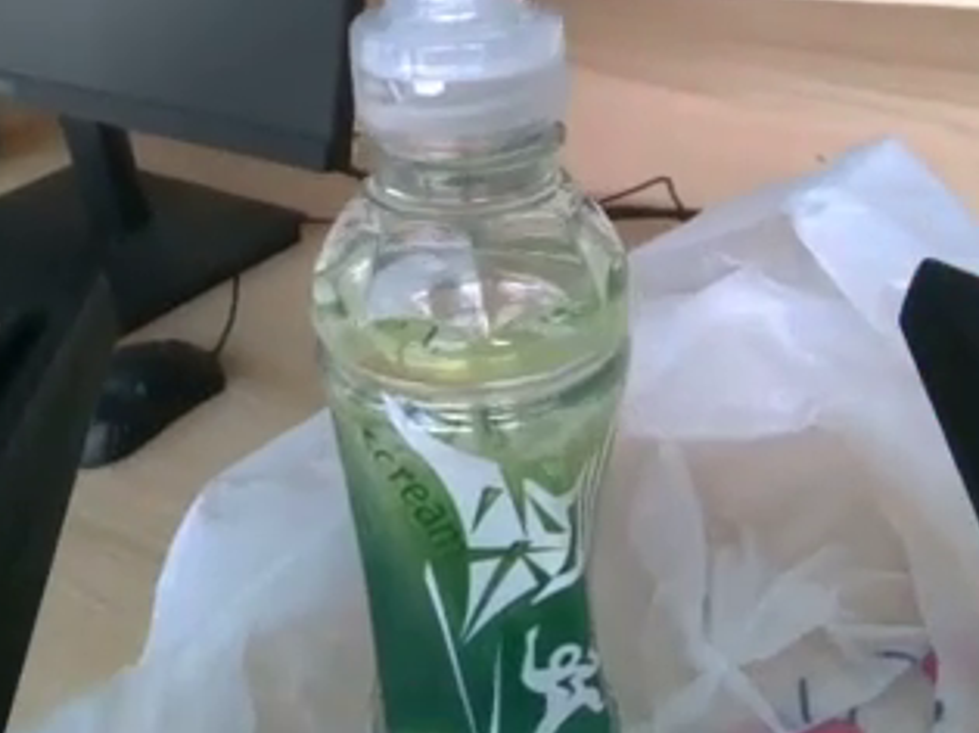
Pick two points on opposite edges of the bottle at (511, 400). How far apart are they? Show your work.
Physical size: about 5.5 cm
Edge pixels: (330, 400), (616, 400)
Apparent size = 616 - 330 = 286 px
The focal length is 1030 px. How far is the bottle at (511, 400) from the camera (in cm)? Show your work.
Depth = focal length * physical size / apparent size = 1030 * 5.5 / 286 = 19.8 cm
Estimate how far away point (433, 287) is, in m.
0.18
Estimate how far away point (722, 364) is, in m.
0.34
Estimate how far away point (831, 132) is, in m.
0.55
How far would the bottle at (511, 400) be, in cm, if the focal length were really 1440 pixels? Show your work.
Depth = focal length * physical size / apparent size = 1440 * 5.5 / 286 = 27.7 cm
